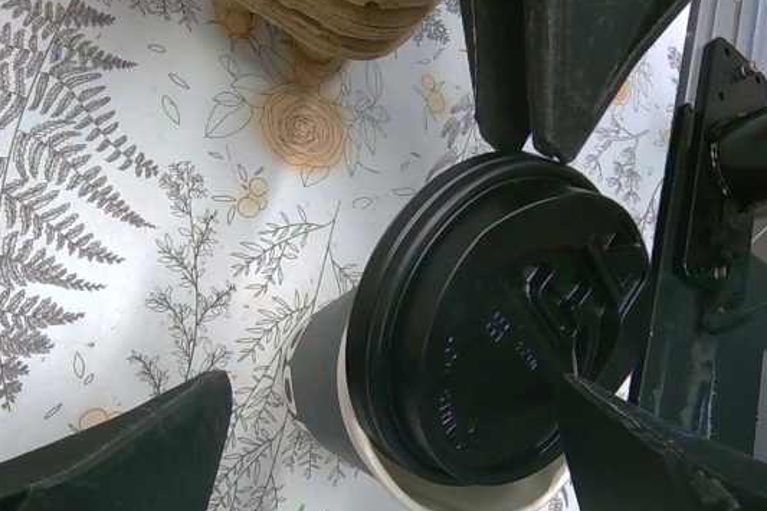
left or right of the gripper, the black lid? Reply in plain English. To grasp the black lid, the jaws have to slide right.
At what distance from the camera does the black lid appear? Answer in centimeters. Reply in plain English. The black lid appears at a camera distance of 13.1cm.
